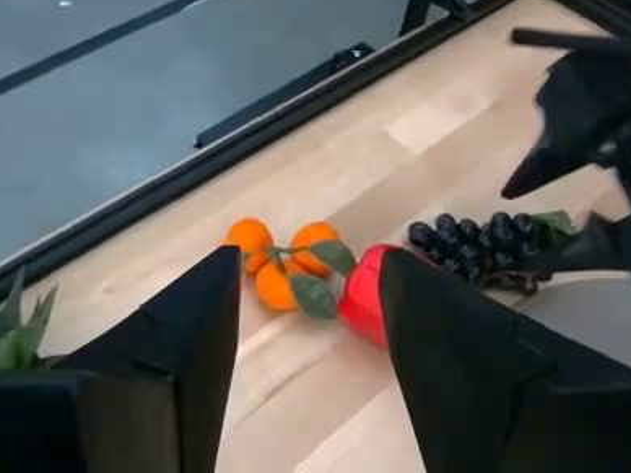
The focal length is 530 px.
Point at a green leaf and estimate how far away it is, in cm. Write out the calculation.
Position in the image: (332, 252)
Endpoints: (318, 242), (353, 268)
Apparent size = √((353 − 318)² + (268 − 242)²) = 44 px
Actual size ≈ 3.5 cm
Distance = focal length × actual size / apparent size = 530 × 3.5 / 44 = 42.2 cm
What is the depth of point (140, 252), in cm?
48.6
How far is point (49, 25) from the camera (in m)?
1.99
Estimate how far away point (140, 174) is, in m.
1.58
